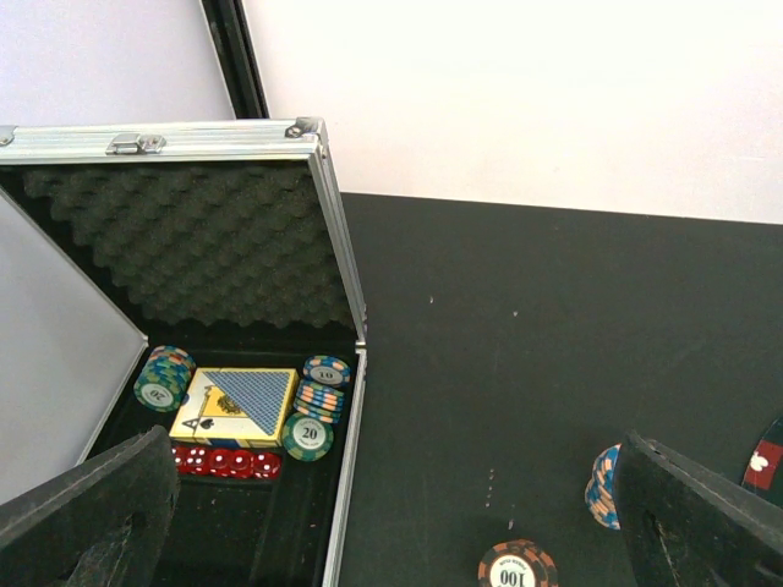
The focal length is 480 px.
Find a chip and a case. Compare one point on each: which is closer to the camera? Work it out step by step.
Chip: at (518, 563), depth ≈ 28.7 cm
Case: at (193, 237), depth ≈ 33.0 cm
Depths: 28.7 < 33.0
Closer: chip
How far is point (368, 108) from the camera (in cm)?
55.7
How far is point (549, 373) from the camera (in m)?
0.429
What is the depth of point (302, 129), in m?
0.263
